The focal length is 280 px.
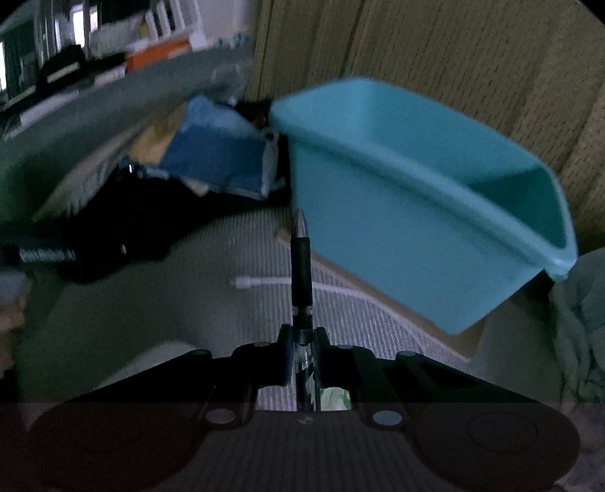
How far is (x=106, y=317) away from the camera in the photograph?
0.236 m

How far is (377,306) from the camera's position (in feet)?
0.891

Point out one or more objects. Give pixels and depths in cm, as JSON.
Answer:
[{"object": "black pen", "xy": [301, 265], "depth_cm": 11.9}]

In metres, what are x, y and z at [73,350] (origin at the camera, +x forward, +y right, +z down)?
(0.208, -0.234, 0.083)

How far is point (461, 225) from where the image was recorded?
0.165 meters

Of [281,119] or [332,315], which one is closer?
[281,119]

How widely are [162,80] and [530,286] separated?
1.952ft

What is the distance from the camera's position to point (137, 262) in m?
0.281

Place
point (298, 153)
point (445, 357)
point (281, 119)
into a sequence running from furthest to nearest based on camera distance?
point (445, 357) > point (298, 153) > point (281, 119)

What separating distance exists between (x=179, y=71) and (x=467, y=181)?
423 millimetres

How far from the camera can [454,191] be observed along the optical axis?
0.146 meters

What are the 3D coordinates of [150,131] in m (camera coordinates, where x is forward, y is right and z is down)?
(0.286, -0.190, -0.171)

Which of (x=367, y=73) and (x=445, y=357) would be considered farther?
(x=367, y=73)

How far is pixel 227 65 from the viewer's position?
1.201 ft

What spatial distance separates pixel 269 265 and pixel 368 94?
0.228 metres

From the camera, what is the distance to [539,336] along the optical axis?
243mm

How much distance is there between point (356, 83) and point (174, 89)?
10.21 inches

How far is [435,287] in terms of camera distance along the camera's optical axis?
0.222 meters
